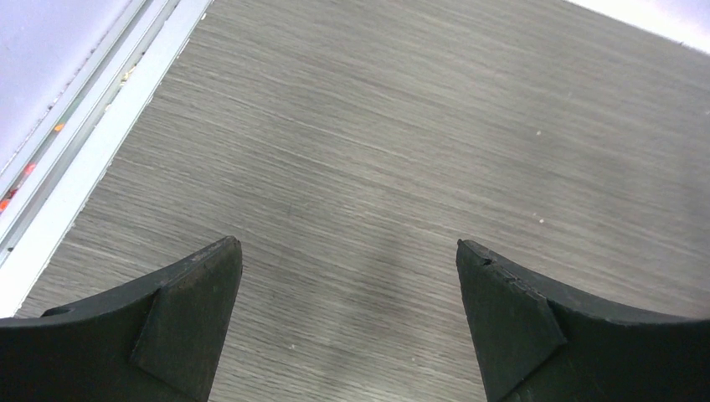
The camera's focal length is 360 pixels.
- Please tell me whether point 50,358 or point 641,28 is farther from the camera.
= point 641,28
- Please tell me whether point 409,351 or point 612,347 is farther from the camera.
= point 409,351
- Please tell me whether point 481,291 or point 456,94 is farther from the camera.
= point 456,94
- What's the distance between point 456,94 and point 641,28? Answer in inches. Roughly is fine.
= 9
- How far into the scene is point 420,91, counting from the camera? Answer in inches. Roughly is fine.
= 11
